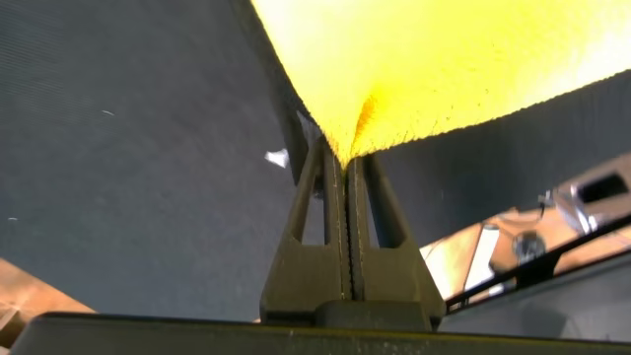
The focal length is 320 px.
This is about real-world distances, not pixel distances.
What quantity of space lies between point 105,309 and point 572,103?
0.412m

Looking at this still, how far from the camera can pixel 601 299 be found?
253mm

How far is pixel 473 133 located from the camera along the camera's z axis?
0.209 meters

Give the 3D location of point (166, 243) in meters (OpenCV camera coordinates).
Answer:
(-0.115, 0.054, 0.256)

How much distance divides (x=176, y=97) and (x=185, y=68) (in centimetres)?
1.9

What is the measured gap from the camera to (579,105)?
7.85 inches

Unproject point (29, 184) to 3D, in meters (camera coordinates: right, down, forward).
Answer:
(-0.202, 0.006, 0.227)

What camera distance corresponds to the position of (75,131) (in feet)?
0.675

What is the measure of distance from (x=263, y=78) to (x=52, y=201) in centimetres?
18.7

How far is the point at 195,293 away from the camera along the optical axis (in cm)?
28.8

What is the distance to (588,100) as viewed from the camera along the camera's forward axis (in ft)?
0.649

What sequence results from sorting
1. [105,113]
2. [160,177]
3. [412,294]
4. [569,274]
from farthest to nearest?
[569,274] → [160,177] → [105,113] → [412,294]

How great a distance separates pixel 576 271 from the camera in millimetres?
254

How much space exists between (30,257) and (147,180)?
143 mm

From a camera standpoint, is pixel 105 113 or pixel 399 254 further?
pixel 105 113

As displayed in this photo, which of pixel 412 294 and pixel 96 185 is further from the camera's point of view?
pixel 96 185

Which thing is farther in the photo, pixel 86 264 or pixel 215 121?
pixel 86 264

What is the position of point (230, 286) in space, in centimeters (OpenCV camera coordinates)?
(-7.1, 9.8, 28.3)

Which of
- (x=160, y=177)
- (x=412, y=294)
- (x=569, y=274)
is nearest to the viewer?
(x=412, y=294)

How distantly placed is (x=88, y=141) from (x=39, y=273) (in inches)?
6.11

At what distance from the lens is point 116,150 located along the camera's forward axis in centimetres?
21.2

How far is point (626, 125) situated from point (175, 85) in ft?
0.951

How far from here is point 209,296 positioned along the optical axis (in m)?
0.290
